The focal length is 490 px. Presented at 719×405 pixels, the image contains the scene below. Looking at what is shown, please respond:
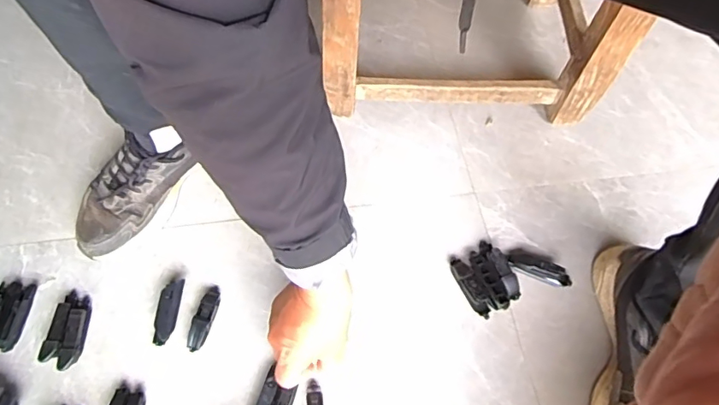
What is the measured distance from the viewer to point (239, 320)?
625mm

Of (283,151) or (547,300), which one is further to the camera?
(547,300)

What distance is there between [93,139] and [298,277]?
1.570 feet

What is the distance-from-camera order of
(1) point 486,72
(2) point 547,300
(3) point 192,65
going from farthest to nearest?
1. (1) point 486,72
2. (2) point 547,300
3. (3) point 192,65

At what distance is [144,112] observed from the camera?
51.3 cm

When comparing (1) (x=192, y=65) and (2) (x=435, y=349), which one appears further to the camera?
(2) (x=435, y=349)

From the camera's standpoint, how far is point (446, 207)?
2.371ft

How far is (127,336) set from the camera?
23.75 inches

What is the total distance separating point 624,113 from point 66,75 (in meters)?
0.911

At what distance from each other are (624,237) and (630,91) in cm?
26.3

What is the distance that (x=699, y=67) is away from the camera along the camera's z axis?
87.5 cm

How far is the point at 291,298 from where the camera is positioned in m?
0.521

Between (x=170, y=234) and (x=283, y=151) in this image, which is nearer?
(x=283, y=151)

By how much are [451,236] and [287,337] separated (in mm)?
296

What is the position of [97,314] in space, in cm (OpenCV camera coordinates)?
(-34.0, 14.5, 61.0)

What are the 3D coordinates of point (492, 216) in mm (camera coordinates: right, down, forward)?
(183, 18, 719)

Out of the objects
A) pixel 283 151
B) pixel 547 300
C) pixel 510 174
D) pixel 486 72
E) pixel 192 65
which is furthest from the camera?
pixel 486 72

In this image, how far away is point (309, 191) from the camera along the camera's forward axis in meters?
0.404

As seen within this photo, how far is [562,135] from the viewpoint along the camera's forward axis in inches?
30.94

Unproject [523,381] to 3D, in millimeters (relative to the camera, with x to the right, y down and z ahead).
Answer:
(192, 212, 622)

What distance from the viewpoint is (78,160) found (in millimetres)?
716

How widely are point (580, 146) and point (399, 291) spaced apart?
1.184ft

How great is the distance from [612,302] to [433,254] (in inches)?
8.40
